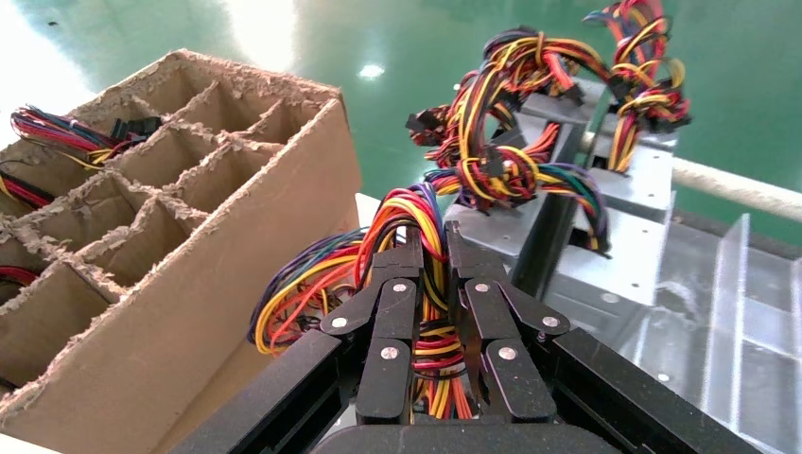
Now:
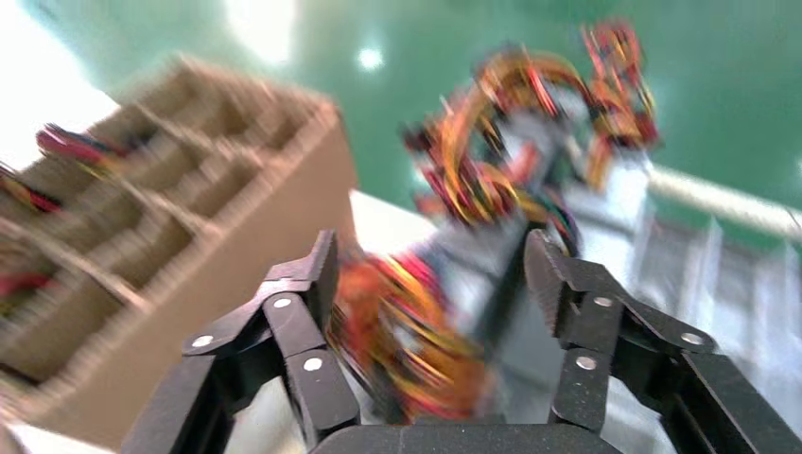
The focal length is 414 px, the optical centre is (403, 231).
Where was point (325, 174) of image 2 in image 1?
[328, 161]
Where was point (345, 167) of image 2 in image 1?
[349, 156]
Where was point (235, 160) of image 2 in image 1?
[232, 149]
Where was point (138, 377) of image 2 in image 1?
[118, 378]
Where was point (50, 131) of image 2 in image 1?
[27, 112]
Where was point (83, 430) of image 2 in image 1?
[51, 438]
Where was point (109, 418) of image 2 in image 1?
[82, 424]
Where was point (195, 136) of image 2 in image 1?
[188, 123]
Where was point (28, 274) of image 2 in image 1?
[3, 265]
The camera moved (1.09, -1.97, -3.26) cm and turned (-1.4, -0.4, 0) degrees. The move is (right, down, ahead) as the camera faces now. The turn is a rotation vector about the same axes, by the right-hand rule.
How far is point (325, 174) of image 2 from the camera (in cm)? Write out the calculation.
Match in image 1: (328, 161)
Lens distortion: small
Without the rotation = (328, 161) rotated by (1.4, 0.4, 0) degrees = (331, 151)
Shift in y = 151 - 174 = -23 px
Pixels from centre = 151 - 231 = -80 px
Depth = (focal length * move down - pixels from centre * move ahead) / shift = (414 * (-1.97) - (-80) * (-3.26)) / (-23) = (-815.58 - 260.8) / (-23) = -1076.38 / (-23) = 46.8 cm
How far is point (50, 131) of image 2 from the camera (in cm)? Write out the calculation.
Match in image 1: (27, 112)
Lens distortion: small
Without the rotation = (27, 112) rotated by (1.4, 0.4, 0) degrees = (30, 102)
Shift in y = 102 - 131 = -29 px
Pixels from centre = 102 - 231 = -129 px
Depth = (focal length * move down - pixels from centre * move ahead) / shift = (414 * (-1.97) - (-129) * (-3.26)) / (-29) = (-815.58 - 420.54) / (-29) = -1236.12 / (-29) = 42.6 cm
